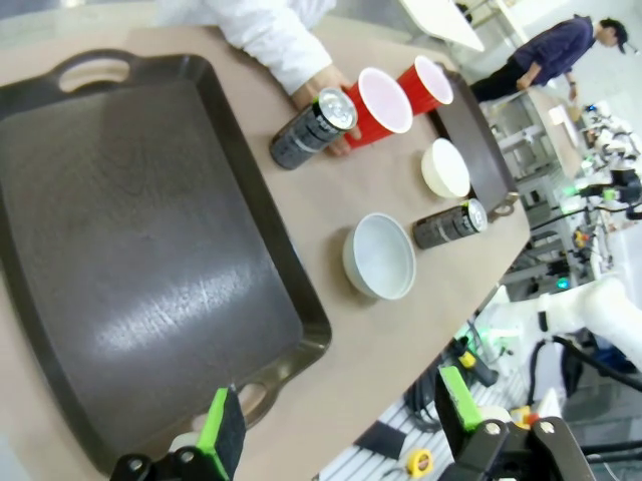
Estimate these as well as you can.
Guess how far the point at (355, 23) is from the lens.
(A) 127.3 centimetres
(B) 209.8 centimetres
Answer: B
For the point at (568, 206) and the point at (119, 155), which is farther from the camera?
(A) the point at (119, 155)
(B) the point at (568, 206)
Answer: B
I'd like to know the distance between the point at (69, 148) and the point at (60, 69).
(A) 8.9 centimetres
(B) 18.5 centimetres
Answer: A
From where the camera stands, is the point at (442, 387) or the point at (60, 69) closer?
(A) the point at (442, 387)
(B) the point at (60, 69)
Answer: A
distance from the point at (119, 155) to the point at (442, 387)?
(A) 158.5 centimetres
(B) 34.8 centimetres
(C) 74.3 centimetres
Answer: B
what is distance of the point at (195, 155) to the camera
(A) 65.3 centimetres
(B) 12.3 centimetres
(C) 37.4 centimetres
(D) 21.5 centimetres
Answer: C
